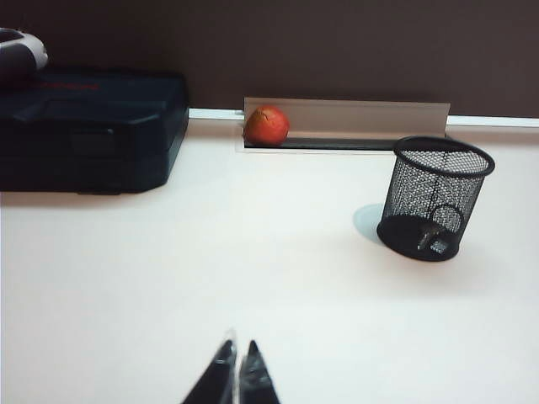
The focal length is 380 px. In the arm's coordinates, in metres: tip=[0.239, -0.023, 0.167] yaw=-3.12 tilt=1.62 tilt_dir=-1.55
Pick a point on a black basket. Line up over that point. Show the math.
Black basket: at (433, 197)
Going straight down, the gripper lands: below the image
Gap right in the image: about 0.151 m
Gap up in the image: about 0.248 m
Image right, in the arm's axes = (cos(yaw), sin(yaw)) = (cos(-3.12), sin(-3.12)) = (-1.000, -0.022)
Image up, in the arm's axes = (-sin(yaw), cos(yaw)) = (0.022, -1.000)
Move = gap right * image right + gap up * image up = 0.151 * (-1.000, -0.022) + 0.248 * (0.022, -1.000) = (-0.146, -0.251) m
Target = tip + move = (0.239, -0.023) + (-0.146, -0.251) = (0.093, -0.274) m
Distance to move = sqrt((-0.146)^2 + (-0.251)^2) = 0.290 m
Already lined up (within 0.02 m)? 0.290 >= 0.02, so no
